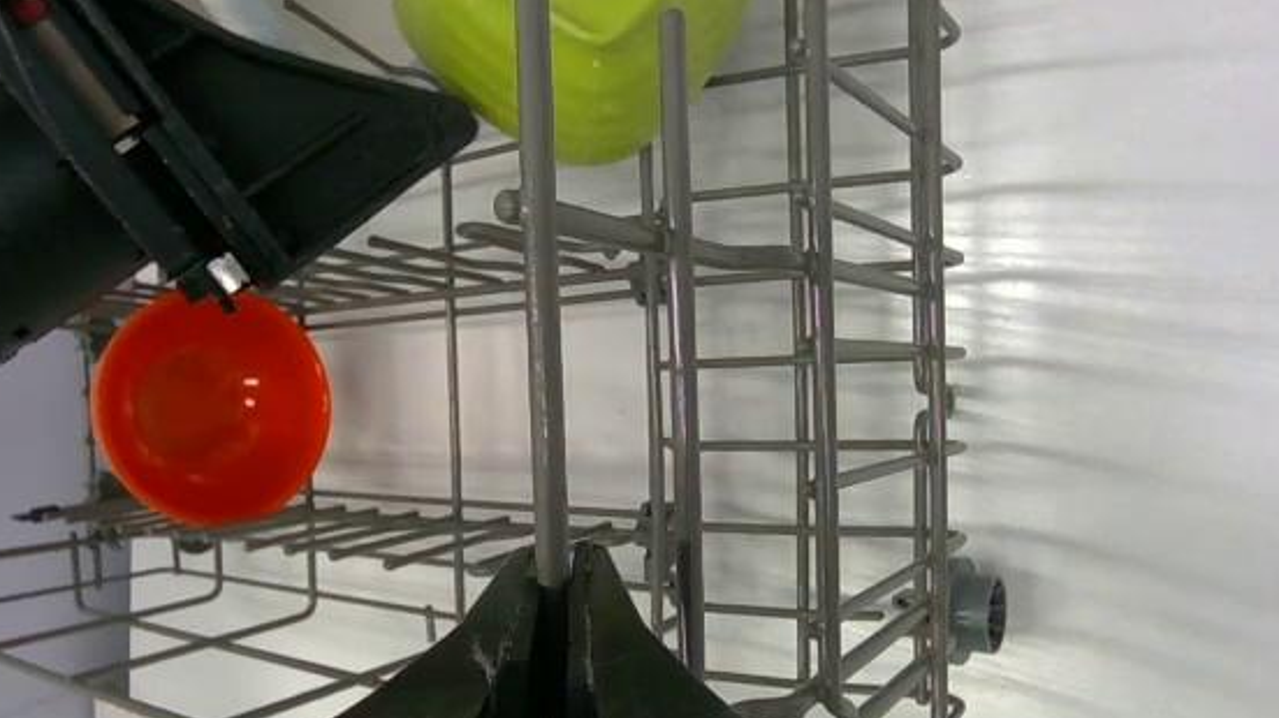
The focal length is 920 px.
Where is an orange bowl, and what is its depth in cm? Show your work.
Location: (209, 397)
Edges: (93, 408), (330, 408)
Apparent span = 330 − 93 = 237 px
Physical span ≈ 10.2 cm
Depth = focal length × physical span / apparent span = 920 × 10.2 / 237 = 39.6 cm
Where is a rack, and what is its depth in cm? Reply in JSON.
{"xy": [415, 570], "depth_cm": 46.6}
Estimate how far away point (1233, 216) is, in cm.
26.9
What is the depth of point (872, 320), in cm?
32.1
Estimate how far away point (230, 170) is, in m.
0.237
